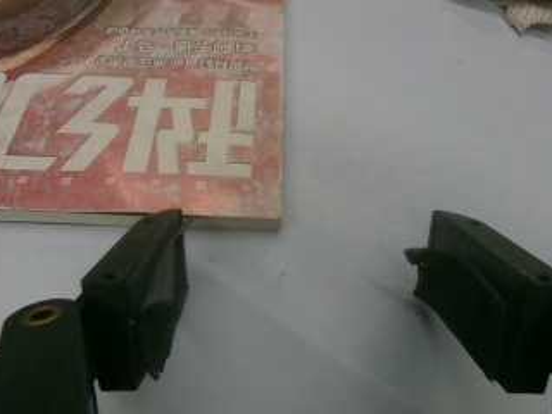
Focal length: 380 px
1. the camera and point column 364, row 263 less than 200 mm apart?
Yes
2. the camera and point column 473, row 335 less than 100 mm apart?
Yes
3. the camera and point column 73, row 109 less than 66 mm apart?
No
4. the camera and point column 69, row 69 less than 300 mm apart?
Yes
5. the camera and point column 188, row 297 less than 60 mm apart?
No
